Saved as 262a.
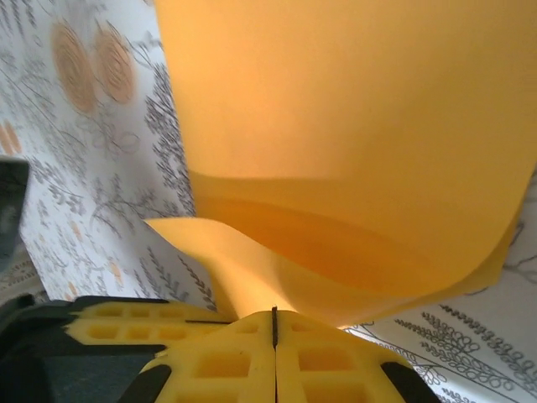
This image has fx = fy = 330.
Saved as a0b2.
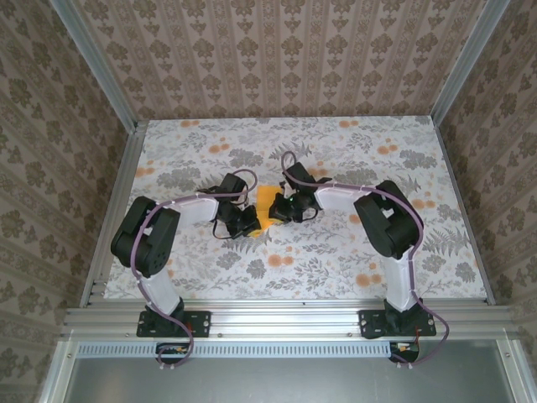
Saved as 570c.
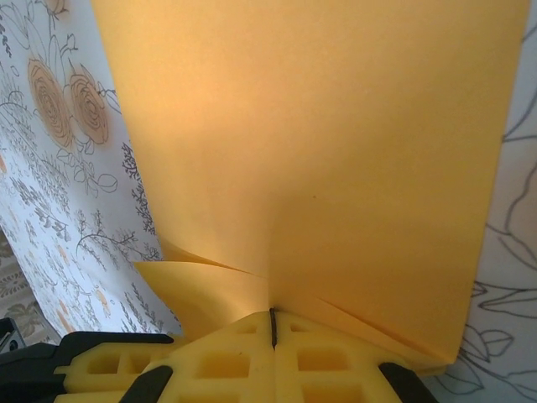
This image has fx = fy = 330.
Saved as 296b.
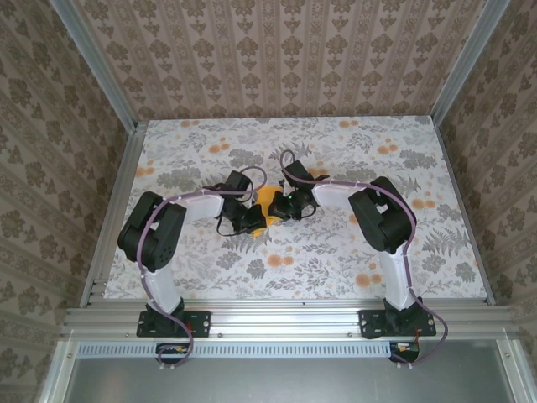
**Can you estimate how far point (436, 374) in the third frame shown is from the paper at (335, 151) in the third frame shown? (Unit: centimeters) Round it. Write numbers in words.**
five centimetres

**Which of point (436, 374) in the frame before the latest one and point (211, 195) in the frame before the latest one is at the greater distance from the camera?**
point (211, 195) in the frame before the latest one

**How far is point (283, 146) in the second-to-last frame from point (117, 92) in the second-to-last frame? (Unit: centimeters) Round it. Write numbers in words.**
seven centimetres

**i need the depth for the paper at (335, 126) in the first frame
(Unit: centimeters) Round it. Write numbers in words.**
seven centimetres

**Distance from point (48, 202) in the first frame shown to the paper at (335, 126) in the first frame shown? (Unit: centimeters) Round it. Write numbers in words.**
twenty-nine centimetres

